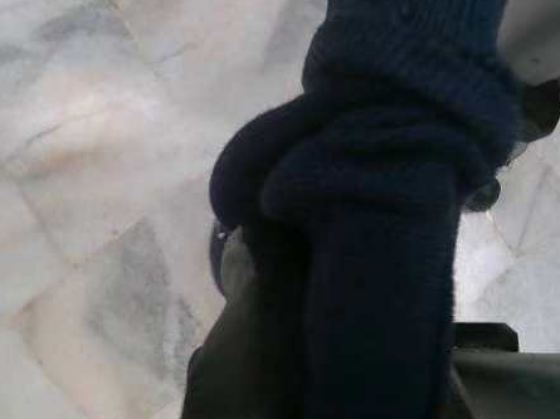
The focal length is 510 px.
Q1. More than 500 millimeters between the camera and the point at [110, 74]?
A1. Yes

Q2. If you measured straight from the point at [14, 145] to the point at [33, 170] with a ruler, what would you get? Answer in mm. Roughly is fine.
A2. Roughly 51 millimeters.

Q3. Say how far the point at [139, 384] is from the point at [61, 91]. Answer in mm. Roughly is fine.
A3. I get 468 millimeters.

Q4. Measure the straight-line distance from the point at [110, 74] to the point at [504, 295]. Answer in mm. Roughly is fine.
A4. Estimated: 697 millimeters.

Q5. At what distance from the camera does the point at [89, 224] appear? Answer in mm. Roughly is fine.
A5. 755 millimeters from the camera.

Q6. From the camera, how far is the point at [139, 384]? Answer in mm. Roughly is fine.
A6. Around 722 millimeters.

